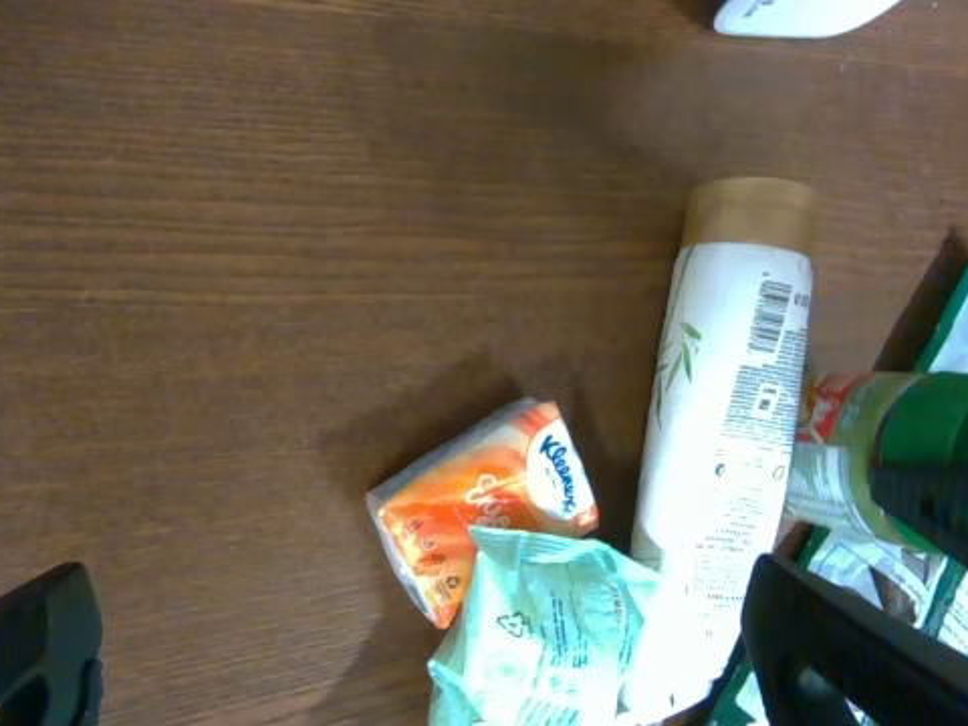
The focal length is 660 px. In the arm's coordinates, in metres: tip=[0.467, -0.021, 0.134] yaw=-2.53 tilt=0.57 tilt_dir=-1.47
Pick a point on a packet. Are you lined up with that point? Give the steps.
Packet: pixel (501, 480)
Where the gripper would land: (301, 470)
Offset right in the picture ≈ 0.065 m
Offset up in the picture ≈ -0.002 m
Picture right, in the arm's axes = (cos(yaw), sin(yaw)) = (cos(-2.53), sin(-2.53)) = (-0.819, -0.574)
Picture up, in the arm's axes = (-sin(yaw), cos(yaw)) = (0.574, -0.819)
Move = offset right · picture right + offset up · picture up = 0.065 · (-0.819, -0.574) + (-0.002) · (0.574, -0.819) = (-0.054, -0.036) m
Goal = tip + move = (0.467, -0.021) + (-0.054, -0.036) = (0.413, -0.057) m
Distance to move = √((-0.054)² + (-0.036)²) = 0.065 m
Lined up (within 0.02 m)? 0.065 ≥ 0.02, so no
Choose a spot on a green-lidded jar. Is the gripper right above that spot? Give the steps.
Green-lidded jar: pixel (944, 420)
Where the gripper would land: (301, 470)
Offset right in the picture ≈ 0.207 m
Offset up in the picture ≈ 0.021 m
Picture right, in the arm's axes = (cos(yaw), sin(yaw)) = (cos(-2.53), sin(-2.53)) = (-0.819, -0.574)
Picture up, in the arm's axes = (-sin(yaw), cos(yaw)) = (0.574, -0.819)
Move = offset right · picture right + offset up · picture up = 0.207 · (-0.819, -0.574) + 0.021 · (0.574, -0.819) = (-0.157, -0.136) m
Goal = tip + move = (0.467, -0.021) + (-0.157, -0.136) = (0.310, -0.157) m
Distance to move = √((-0.157)² + (-0.136)²) = 0.208 m
Lined up (within 0.02 m)? 0.208 ≥ 0.02, so no
